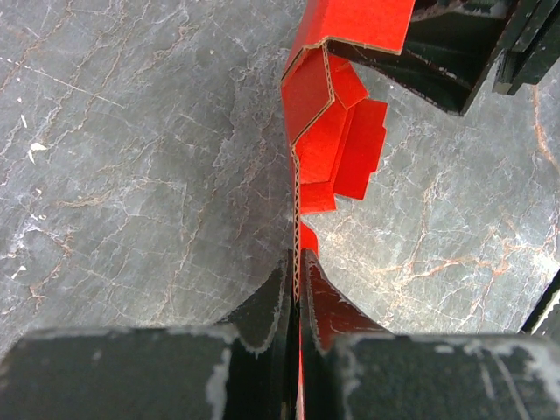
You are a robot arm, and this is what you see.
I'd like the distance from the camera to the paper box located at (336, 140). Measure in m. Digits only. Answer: 0.249
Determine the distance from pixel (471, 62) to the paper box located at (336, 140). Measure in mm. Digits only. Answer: 102
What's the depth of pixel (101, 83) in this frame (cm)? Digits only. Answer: 24.3
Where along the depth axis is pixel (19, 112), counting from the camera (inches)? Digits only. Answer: 9.2
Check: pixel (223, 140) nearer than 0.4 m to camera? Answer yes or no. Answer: yes
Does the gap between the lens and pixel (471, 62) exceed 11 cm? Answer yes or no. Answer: yes
